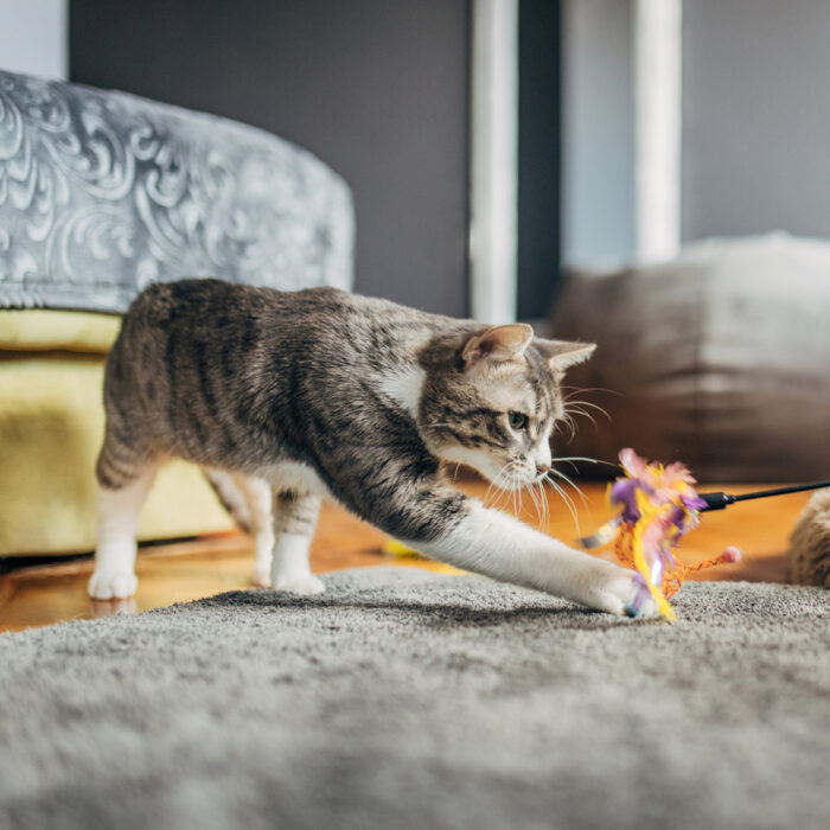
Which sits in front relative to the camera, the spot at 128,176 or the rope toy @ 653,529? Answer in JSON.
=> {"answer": "rope toy @ 653,529"}
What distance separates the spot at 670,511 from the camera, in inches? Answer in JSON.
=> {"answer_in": 33.1}
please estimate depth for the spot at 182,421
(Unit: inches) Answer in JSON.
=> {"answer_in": 41.4}
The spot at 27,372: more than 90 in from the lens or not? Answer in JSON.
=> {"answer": false}
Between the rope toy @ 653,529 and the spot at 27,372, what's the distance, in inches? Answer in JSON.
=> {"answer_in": 24.7}
